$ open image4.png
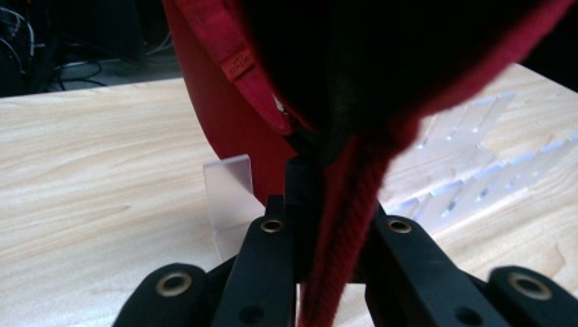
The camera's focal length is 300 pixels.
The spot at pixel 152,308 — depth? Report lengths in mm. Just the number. 52
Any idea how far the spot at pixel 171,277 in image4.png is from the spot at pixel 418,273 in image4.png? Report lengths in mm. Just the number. 50
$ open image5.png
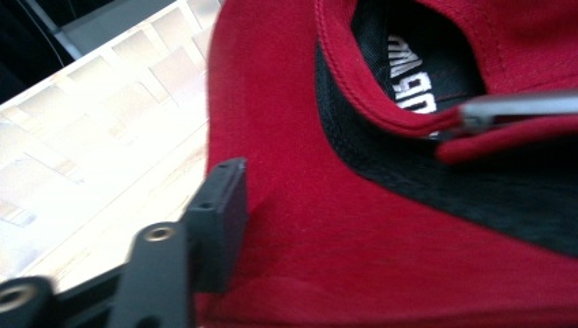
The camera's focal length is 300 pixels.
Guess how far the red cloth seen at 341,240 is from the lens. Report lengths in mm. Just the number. 91
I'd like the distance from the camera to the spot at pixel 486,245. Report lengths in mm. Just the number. 74
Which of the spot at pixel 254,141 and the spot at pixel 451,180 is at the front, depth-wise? spot at pixel 451,180
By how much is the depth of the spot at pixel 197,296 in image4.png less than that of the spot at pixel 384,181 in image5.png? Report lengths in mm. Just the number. 56
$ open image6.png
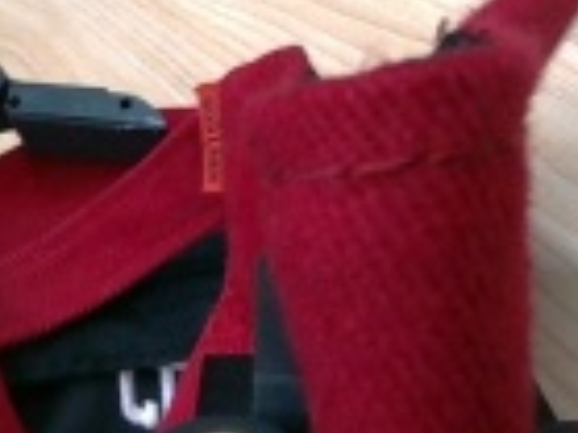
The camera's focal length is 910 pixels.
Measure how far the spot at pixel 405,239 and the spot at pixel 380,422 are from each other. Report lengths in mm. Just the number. 14
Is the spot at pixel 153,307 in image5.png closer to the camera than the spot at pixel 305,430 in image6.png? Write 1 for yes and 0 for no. 1
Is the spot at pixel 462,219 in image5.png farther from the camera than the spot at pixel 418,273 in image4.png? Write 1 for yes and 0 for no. 1
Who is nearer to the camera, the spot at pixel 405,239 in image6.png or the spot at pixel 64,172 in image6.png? spot at pixel 405,239 in image6.png
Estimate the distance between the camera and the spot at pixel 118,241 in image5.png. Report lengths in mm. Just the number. 204
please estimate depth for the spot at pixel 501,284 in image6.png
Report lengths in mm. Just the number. 62
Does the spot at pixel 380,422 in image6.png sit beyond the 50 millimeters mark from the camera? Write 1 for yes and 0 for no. 1
